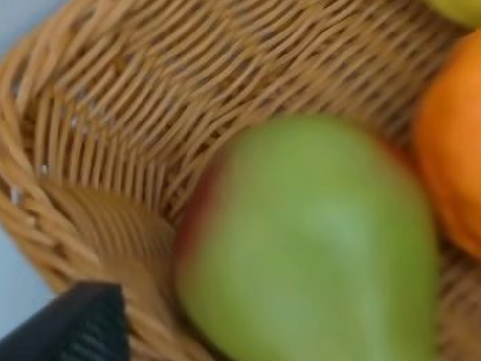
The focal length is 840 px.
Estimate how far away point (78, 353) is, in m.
0.096
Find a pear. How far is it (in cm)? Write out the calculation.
Location: (307, 261)
Endpoints: (175, 278), (437, 272)
Size in pixels = sqrt((437 - 175)^2 + (278 - 272)^2) = 262 px
Real size ≈ 6.7 cm
Distance = focal length * real size / size in pixels = 840 * 6.7 / 262 = 21.5 cm
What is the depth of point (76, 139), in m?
0.234
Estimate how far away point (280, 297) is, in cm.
19.8
